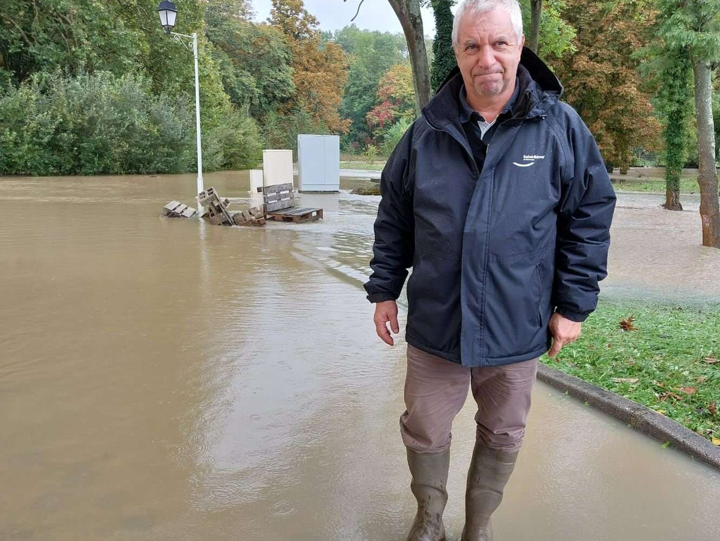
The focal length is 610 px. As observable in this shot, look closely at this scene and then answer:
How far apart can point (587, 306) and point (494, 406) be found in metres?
0.52

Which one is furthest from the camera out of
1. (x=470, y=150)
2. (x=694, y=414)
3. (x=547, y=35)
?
(x=547, y=35)

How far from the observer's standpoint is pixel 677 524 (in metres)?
2.68

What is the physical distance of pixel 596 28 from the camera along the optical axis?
2900cm

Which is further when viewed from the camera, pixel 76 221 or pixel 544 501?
pixel 76 221

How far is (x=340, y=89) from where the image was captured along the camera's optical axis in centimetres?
5475

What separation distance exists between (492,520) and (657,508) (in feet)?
2.53

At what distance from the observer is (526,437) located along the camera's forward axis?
3.53 meters

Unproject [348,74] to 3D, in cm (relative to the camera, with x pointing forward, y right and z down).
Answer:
(6885, -123, -2202)

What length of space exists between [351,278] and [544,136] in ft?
18.8

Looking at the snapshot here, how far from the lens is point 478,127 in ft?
7.43

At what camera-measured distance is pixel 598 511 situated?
278 cm

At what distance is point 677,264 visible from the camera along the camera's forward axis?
31.5 ft

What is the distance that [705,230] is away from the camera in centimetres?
1149

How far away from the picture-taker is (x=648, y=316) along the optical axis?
5.99 meters

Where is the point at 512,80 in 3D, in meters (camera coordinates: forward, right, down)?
(2.20, 0.55, -0.69)

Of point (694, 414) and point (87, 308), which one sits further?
point (87, 308)

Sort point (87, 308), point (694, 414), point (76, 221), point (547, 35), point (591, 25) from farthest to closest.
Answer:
point (591, 25)
point (547, 35)
point (76, 221)
point (87, 308)
point (694, 414)

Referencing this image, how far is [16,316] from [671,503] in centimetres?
555

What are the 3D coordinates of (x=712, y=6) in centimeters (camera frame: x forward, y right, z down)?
(1056, 623, -467)

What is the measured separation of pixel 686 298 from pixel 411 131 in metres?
6.03

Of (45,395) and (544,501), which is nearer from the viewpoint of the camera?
(544,501)

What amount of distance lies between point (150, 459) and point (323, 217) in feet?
35.8
